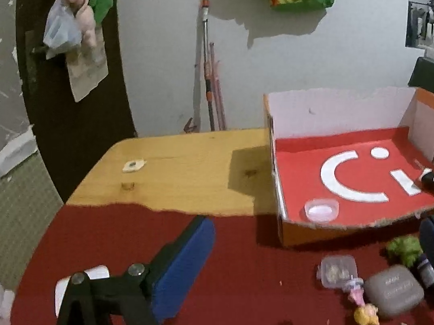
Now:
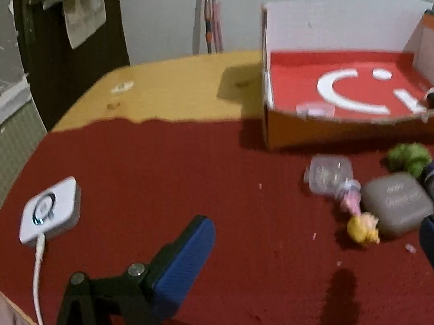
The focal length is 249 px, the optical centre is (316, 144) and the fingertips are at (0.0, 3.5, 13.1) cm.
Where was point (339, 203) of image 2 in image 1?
[346, 295]
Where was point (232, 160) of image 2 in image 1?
[250, 259]
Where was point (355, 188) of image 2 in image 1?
[359, 283]
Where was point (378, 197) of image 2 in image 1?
[378, 289]
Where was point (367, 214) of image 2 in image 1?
[369, 305]
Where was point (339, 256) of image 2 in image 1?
out of view
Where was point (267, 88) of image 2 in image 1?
[279, 197]
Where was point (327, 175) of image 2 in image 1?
[336, 272]
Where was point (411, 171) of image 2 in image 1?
[406, 263]
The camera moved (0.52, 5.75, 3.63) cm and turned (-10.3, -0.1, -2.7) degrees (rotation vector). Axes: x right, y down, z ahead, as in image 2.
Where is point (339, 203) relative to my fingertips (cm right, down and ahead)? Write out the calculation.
Same point in image 1: (346, 295)
Lens distortion: too large to triangulate
Depth ~ 18.7 cm
Right of the camera = (x - centre x) * depth / focal length = (339 - 316) * 18.7 / 249 = 1.7 cm
Down from the camera = (y - centre y) * depth / focal length = (203 - 144) * 18.7 / 249 = 4.4 cm
From the fingertips = (right, down, depth) - fingertips = (1.7, 4.4, 18.7) - (0.0, 3.5, 13.1) = (1.7, 0.9, 5.6) cm
Between the fingers? no
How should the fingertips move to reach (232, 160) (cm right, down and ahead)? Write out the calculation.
Same point in image 1: (250, 259)
Lens distortion: too large to triangulate
Depth ~ 21.7 cm
Right of the camera ~ -7.6 cm
Down from the camera ~ 1.4 cm
From the fingertips = (right, down, depth) - fingertips = (-7.6, 1.4, 21.7) - (0.0, 3.5, 13.1) = (-7.6, -2.1, 8.6) cm
Between the fingers? no
